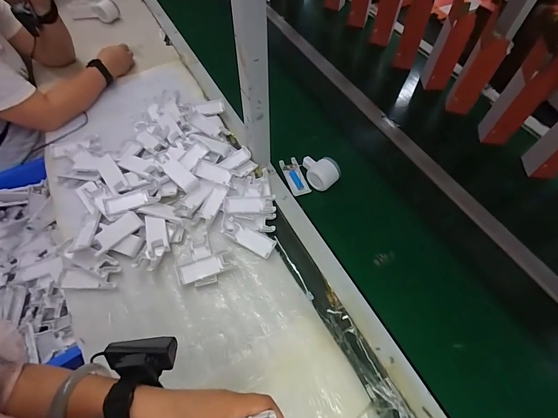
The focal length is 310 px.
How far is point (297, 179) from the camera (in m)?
0.692
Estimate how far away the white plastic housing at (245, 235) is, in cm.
60.1
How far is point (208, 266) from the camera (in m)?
0.560
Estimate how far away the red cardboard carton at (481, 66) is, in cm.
77.7
